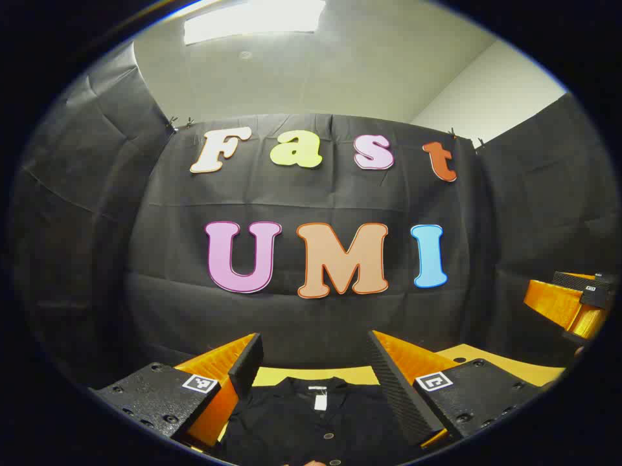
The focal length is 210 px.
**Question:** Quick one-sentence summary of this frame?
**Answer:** A fisheye gripper view shows a black garment on a light-coloured table, with colourful letters spelling "Fast UMI" on a black cloth backdrop and another orange-and-black gripper at the right.

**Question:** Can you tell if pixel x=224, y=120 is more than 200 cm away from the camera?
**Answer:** Nope

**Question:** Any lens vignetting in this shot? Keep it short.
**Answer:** Yes, heavy black fisheye vignette around the edges

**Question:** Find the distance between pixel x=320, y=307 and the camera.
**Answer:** Approx. 65.4 cm

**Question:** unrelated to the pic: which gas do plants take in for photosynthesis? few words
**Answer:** Carbon dioxide

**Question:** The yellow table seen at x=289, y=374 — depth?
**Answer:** Approx. 54.6 cm

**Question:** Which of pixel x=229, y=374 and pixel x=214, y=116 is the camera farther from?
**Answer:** Pixel x=214, y=116

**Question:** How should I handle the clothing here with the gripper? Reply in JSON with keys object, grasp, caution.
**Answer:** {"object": "black buttoned garment", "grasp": "pinch a fold of fabric near an edge and lift slowly", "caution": "avoid pulling on the buttons or the neck label"}

